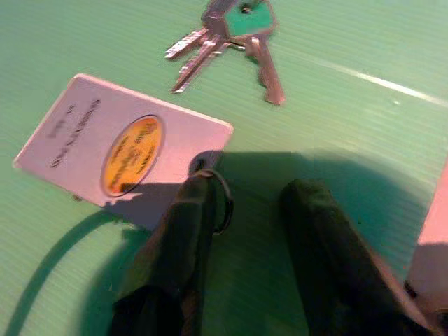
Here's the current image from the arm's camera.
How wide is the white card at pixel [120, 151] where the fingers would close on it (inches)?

2.0 inches.

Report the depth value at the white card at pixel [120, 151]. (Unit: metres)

0.118 metres.

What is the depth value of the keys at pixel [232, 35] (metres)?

0.119 metres.

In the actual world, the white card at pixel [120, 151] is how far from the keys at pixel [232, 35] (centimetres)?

6.7 centimetres.

